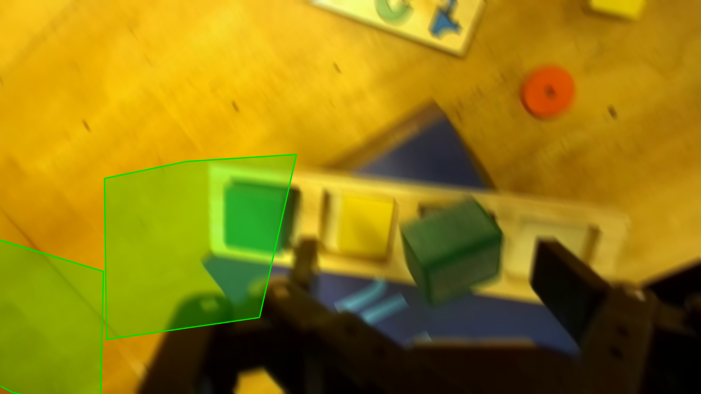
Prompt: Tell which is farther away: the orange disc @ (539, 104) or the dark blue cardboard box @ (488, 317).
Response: Measured from the camera, the farther of the orange disc @ (539, 104) and the dark blue cardboard box @ (488, 317) is the orange disc.

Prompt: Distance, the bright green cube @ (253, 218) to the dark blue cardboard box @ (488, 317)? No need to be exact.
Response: In the real scene, the bright green cube @ (253, 218) and the dark blue cardboard box @ (488, 317) are separated by 146 millimeters, point to point.

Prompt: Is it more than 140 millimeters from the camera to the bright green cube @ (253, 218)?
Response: Yep

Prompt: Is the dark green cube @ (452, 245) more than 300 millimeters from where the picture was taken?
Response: Nope

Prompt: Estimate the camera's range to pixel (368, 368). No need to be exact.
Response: The distance from the camera to pixel (368, 368) is 80 millimeters.

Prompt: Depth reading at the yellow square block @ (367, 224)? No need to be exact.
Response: The yellow square block @ (367, 224) sits 214 millimeters from the camera.

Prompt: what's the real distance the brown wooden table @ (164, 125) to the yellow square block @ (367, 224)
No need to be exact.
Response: The yellow square block @ (367, 224) lies at a distance from the brown wooden table @ (164, 125) of about 234 millimeters.

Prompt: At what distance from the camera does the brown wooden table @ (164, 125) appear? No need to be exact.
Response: Measured from the camera, the brown wooden table @ (164, 125) is 352 millimeters away.

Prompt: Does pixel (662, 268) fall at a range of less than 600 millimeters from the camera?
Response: Yep

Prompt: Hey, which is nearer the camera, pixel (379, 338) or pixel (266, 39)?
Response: Pixel (379, 338) and pixel (266, 39) differ in depth, and the closer of them is pixel (379, 338).

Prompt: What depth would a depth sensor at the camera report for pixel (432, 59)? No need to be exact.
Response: Seen from the camera, pixel (432, 59) lies at a depth of 308 millimeters.

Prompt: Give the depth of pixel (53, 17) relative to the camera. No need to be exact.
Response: Pixel (53, 17) appears at a camera distance of 335 millimeters.

